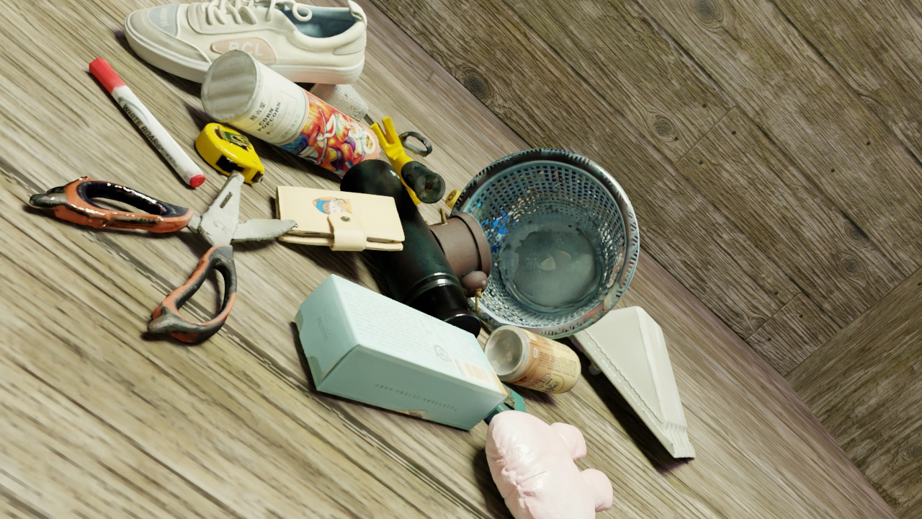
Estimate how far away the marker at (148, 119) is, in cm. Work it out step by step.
Edges: (92, 60), (200, 185)
Real size parallel to the image plane: about 13.7 cm
Size in the image = sqrt((200 - 92)^2 + (185 - 60)^2) = 165 px
Focal length: about 660 px
Depth = focal length * real size / size in the image = 660 * 13.7 / 165 = 54.8 cm
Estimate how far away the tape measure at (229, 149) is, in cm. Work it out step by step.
Edges: (199, 134), (263, 174)
Real size parallel to the image plane: about 7.0 cm
Size in the image = sqrt((263 - 199)^2 + (174 - 134)^2) = 75 px
Depth = focal length * real size / size in the image = 660 * 7.0 / 75 = 61.6 cm
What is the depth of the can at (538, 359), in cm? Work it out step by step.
Edges: (485, 344), (579, 376)
Real size parallel to the image plane: about 10.8 cm
Size in the image = sqrt((579 - 485)^2 + (376 - 344)^2) = 99 px
Depth = focal length * real size / size in the image = 660 * 10.8 / 99 = 72.0 cm
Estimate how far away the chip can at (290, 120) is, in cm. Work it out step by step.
Edges: (213, 61), (374, 159)
Real size parallel to the image plane: about 20.3 cm
Size in the image = sqrt((374 - 213)^2 + (159 - 61)^2) = 188 px
Depth = focal length * real size / size in the image = 660 * 20.3 / 188 = 71.3 cm
